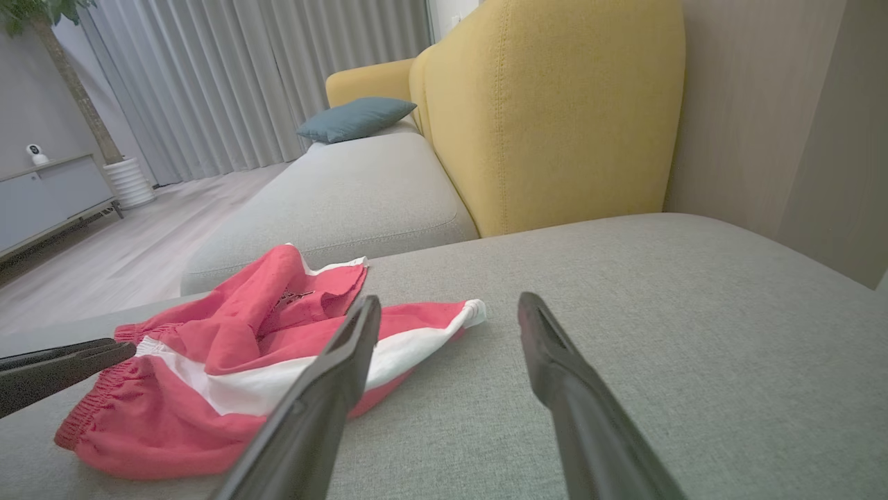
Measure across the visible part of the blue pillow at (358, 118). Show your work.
Physical size ≈ 52.0 cm
Edge pixels: (306, 137), (408, 101)
Apparent size = sqrt((408 - 306)^2 + (137 - 101)^2) = 108 px
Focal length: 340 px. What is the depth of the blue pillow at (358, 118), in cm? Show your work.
Depth = focal length * physical size / apparent size = 340 * 52.0 / 108 = 163.7 cm
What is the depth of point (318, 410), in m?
0.071
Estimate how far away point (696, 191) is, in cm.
52.3
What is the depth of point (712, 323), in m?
0.249
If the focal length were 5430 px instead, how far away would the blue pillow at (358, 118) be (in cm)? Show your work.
Depth = focal length * physical size / apparent size = 5430 * 52.0 / 108 = 2614.4 cm
